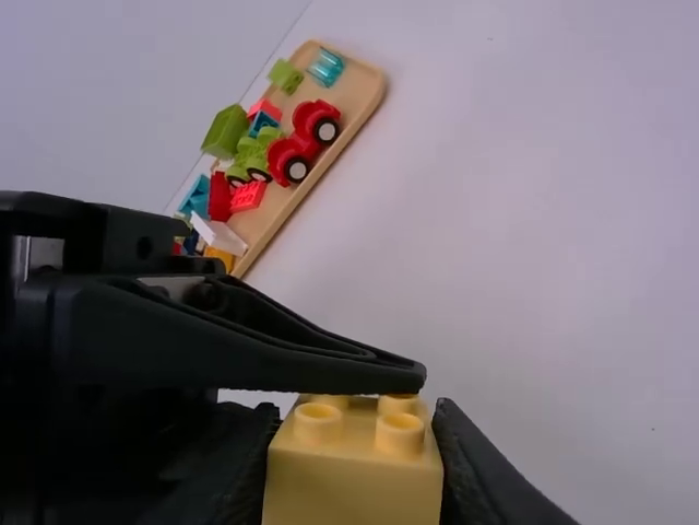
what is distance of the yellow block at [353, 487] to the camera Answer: Its depth is about 7.6 centimeters.
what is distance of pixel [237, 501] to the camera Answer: Its depth is about 6.4 centimeters.
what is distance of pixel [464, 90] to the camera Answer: Its depth is about 33.2 centimeters.
